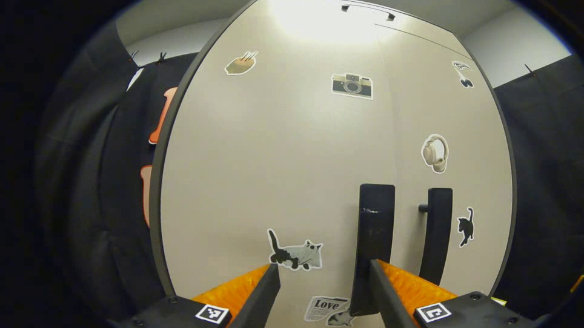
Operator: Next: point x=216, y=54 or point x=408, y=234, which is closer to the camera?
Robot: point x=408, y=234
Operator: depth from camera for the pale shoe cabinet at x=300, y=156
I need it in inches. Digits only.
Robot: 7.5
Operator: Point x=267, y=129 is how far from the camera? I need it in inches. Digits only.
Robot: 7.8
